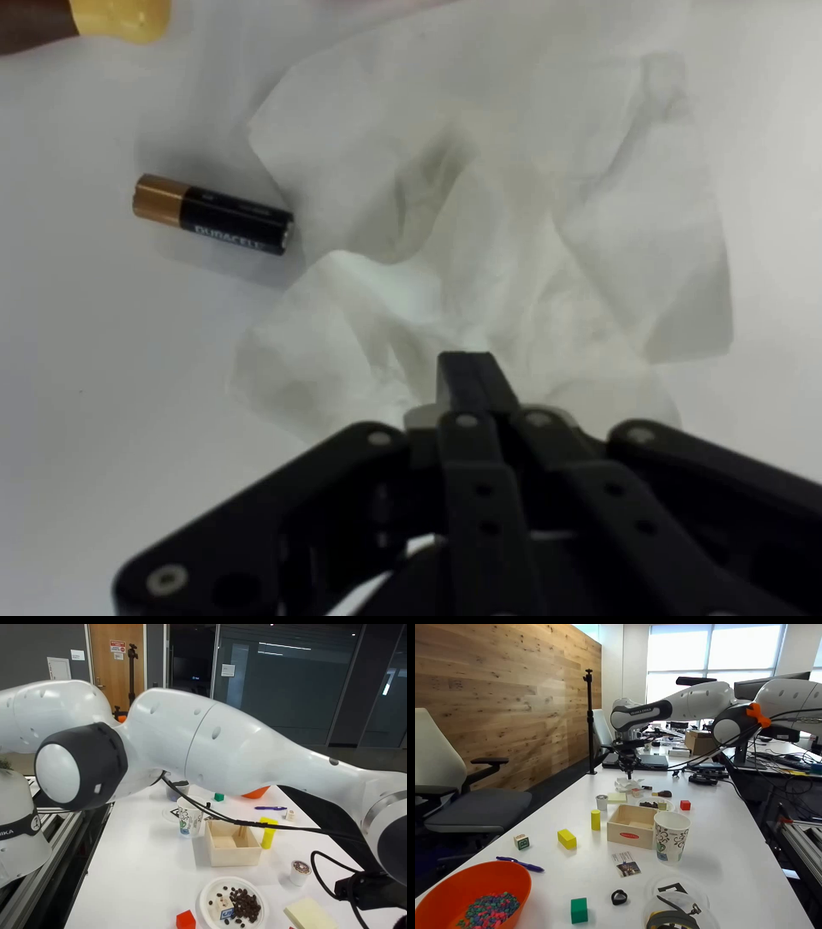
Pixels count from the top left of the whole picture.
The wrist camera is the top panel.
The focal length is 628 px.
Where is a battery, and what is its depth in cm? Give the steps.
Position in the image: (215, 215)
Endpoints: (133, 193), (290, 236)
Size in the image = √((290 − 133)² + (236 − 193)²) = 163 px
Real size ≈ 4.8 cm
Depth = focal length × real size ÷ size in the image = 628 × 4.8 ÷ 163 = 18.5 cm
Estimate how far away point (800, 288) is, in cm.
18.2
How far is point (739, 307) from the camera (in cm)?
18.6
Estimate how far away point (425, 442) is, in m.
0.129
